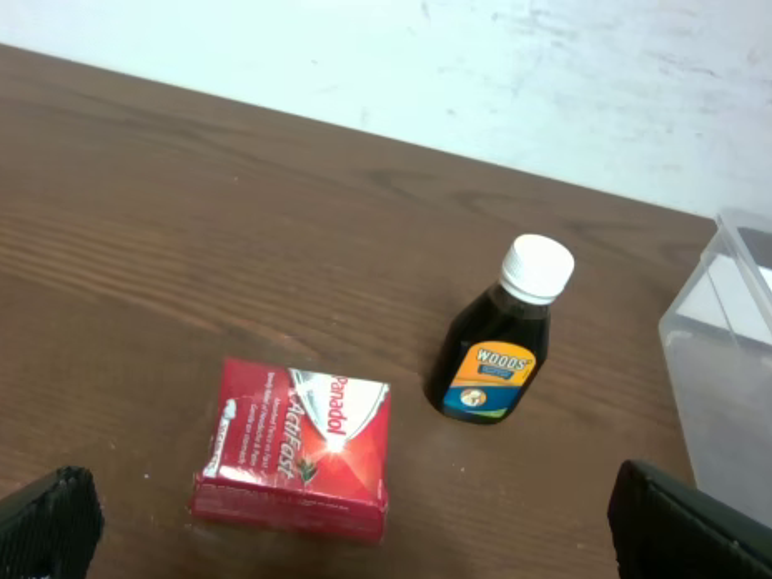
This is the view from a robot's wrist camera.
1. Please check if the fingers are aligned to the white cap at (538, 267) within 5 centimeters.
No
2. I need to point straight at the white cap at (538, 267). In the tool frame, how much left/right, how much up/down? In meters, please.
Shift 0.091 meters right and 0.024 meters down.
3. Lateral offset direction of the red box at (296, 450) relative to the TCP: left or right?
From what I can see, left.
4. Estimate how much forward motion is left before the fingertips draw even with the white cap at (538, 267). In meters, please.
Around 0.160 meters to go.
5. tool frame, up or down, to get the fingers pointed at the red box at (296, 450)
Shift down.
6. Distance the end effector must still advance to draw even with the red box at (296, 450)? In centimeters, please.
Something like 11.4 centimeters.
